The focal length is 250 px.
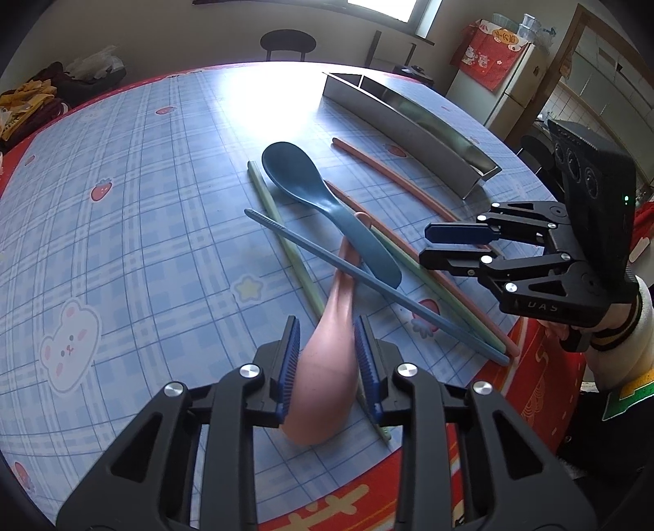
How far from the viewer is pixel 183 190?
0.566ft

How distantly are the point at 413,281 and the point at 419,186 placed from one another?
12.5 centimetres

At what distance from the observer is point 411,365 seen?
78 millimetres

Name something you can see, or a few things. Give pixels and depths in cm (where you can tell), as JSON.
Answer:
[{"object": "fridge", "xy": [505, 84], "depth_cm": 107.2}, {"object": "pink spoon", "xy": [323, 392], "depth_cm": 9.8}, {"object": "blue spoon", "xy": [294, 176], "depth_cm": 18.7}, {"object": "blue chopstick", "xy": [327, 253], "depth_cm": 15.2}, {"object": "stool", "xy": [288, 41]}]

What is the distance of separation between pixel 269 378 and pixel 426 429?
0.05 meters

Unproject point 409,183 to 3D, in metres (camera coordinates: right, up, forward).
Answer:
(0.083, 0.080, 0.235)

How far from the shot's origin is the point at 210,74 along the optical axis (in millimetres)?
332

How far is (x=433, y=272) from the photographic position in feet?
0.58

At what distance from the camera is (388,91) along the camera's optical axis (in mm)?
335

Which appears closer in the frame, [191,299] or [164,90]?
[191,299]

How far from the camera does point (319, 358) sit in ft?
0.35

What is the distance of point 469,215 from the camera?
24.5 centimetres

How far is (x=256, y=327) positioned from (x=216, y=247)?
60 mm

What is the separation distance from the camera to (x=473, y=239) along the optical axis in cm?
17.1

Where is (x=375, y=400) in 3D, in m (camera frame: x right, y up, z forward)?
(0.016, -0.045, 0.073)

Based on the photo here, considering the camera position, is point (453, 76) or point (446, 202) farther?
point (453, 76)

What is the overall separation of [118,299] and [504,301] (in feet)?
0.77

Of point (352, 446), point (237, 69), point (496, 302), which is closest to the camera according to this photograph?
point (352, 446)
